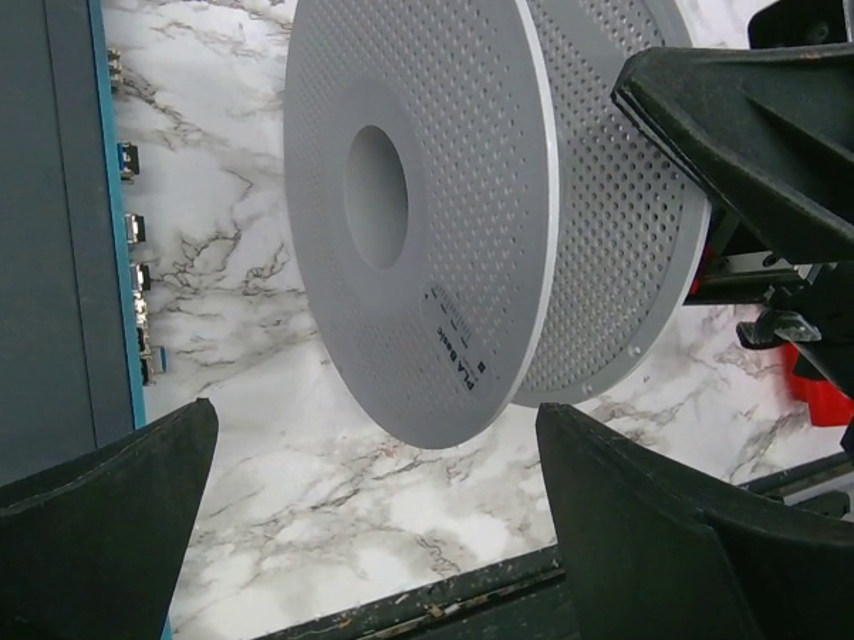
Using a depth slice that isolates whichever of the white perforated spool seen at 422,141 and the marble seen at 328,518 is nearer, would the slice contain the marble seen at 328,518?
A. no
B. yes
A
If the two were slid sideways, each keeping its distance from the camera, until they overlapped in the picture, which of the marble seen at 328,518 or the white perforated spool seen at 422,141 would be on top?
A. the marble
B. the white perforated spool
B
